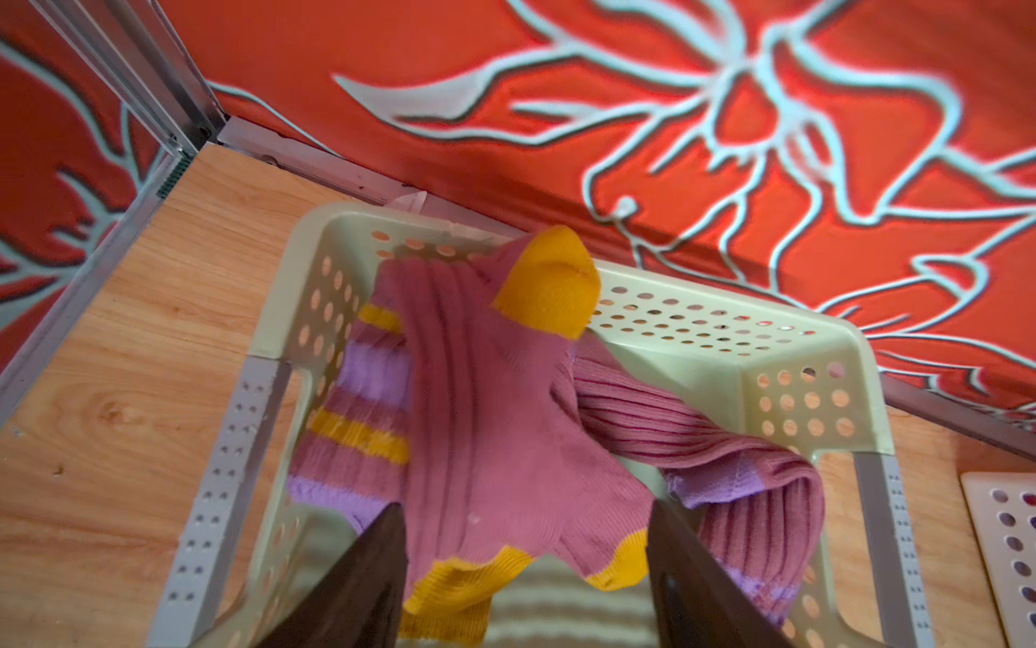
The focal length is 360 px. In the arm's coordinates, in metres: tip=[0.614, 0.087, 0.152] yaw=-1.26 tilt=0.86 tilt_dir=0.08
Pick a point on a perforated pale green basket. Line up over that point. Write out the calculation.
Perforated pale green basket: at (775, 368)
Going straight down, the gripper lands at: (490, 500)
Gap right in the picture ≈ 0.195 m
Gap up in the picture ≈ 0.068 m
Picture right, in the arm's axes = (cos(yaw), sin(yaw)) = (cos(-1.26), sin(-1.26)) = (0.306, -0.952)
Picture up, in the arm's axes = (-sin(yaw), cos(yaw)) = (0.952, 0.306)
Move = gap right × picture right + gap up × picture up = 0.195 × (0.306, -0.952) + 0.068 × (0.952, 0.306) = (0.124, -0.165) m
Goal = tip + move = (0.614, 0.087) + (0.124, -0.165) = (0.738, -0.078) m
Length of the move = √(0.124² + (-0.165)²) = 0.206 m
Lined up before moving (within 0.02 m)? 0.206 ≥ 0.02, so no
